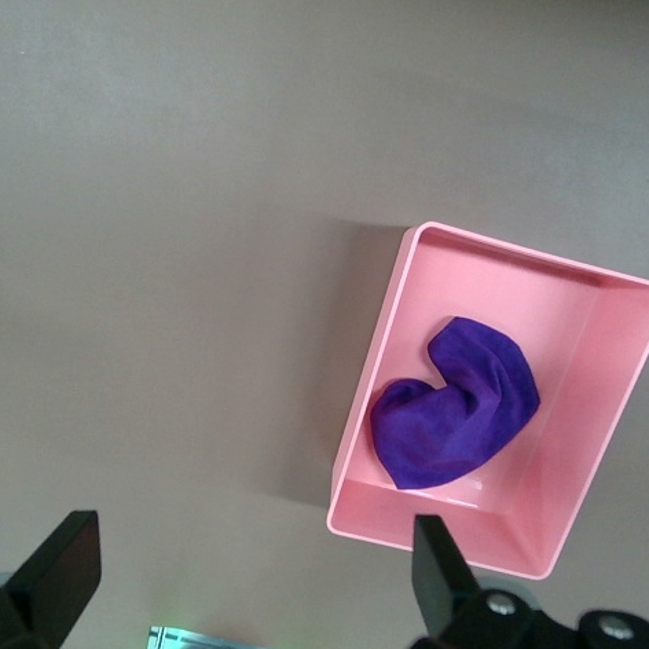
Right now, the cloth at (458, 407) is 16.8 in from the gripper tips.
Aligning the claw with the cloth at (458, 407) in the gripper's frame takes 7.1 in to the right and 2.5 in down.
